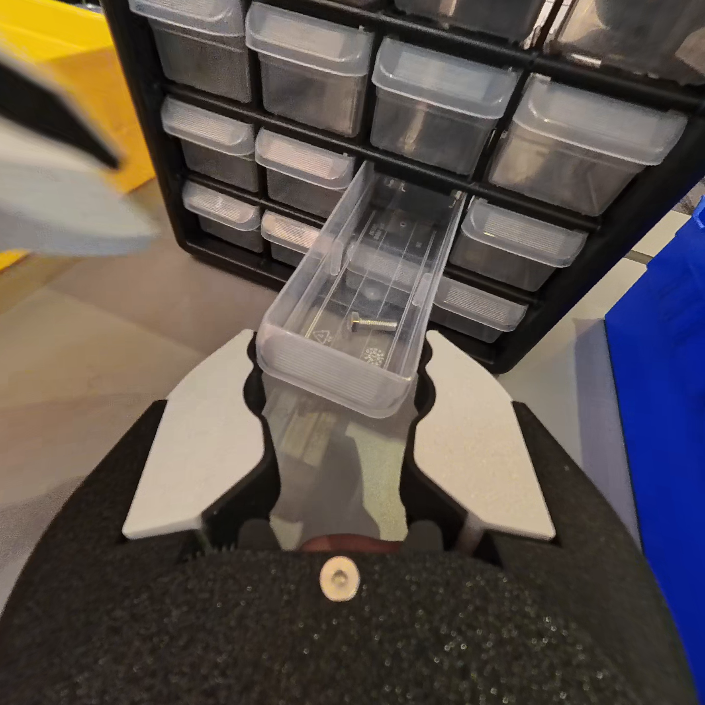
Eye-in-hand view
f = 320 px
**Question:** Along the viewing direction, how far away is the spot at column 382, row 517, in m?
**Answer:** 0.165 m

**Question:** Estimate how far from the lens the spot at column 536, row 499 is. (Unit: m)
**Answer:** 0.066 m

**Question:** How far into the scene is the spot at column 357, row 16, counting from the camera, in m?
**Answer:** 0.129 m

